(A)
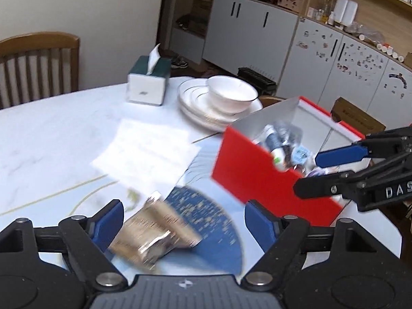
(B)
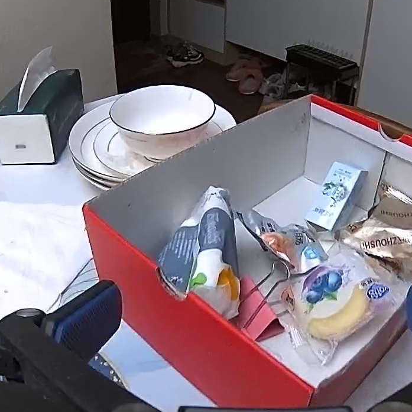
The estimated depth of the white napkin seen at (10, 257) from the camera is 38 cm.
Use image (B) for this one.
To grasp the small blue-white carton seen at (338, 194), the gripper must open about 4 cm.
